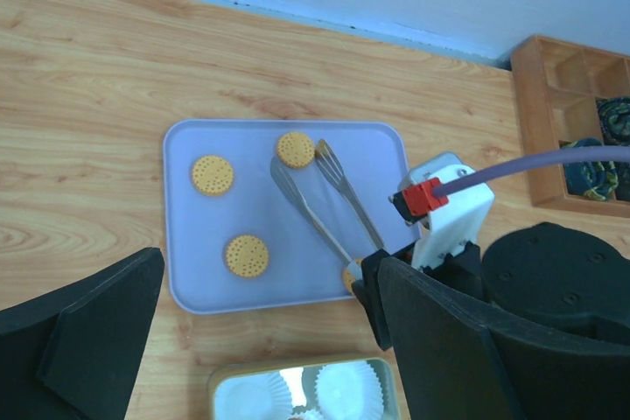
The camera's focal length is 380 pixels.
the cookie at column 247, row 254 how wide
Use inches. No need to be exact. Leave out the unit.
2
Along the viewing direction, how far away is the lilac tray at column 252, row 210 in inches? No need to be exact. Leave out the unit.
17
